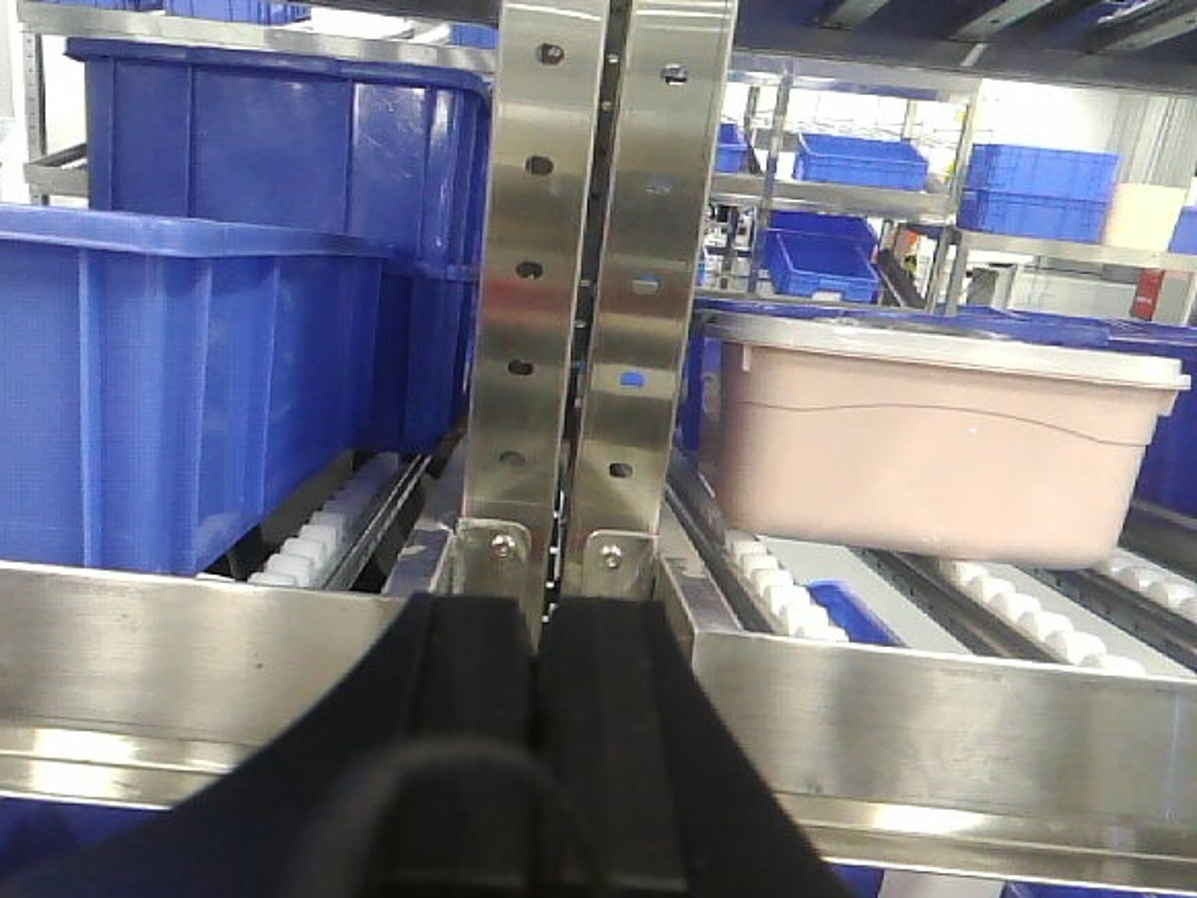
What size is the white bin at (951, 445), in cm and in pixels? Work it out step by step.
True size ≈ 27.8 cm
Opposite edges: (724, 420), (1138, 466)
Size in the image = √((1138 − 724)² + (466 − 420)²) = 417 px
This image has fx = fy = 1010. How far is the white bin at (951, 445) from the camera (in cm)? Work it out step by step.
Distance = focal length × true size ÷ size in the image = 1010 × 27.8 ÷ 417 = 67.3 cm
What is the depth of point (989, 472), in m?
0.678
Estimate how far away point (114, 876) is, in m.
0.061
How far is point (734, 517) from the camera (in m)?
0.713
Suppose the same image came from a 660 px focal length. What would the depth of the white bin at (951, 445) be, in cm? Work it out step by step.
Distance = focal length × true size ÷ size in the image = 660 × 27.8 ÷ 417 = 44.0 cm
